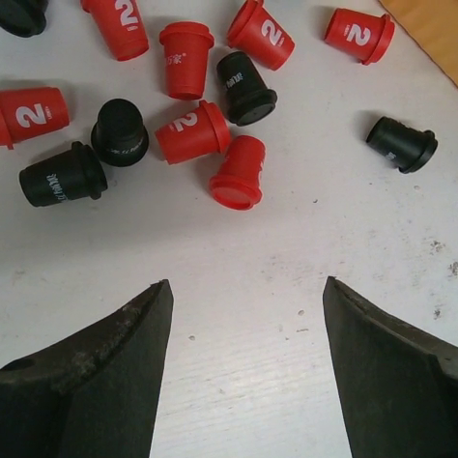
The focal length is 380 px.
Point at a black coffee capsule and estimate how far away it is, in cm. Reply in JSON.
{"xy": [71, 176], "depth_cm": 21.8}
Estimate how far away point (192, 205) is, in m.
0.27
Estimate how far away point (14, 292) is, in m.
0.23
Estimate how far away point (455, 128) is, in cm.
32.5
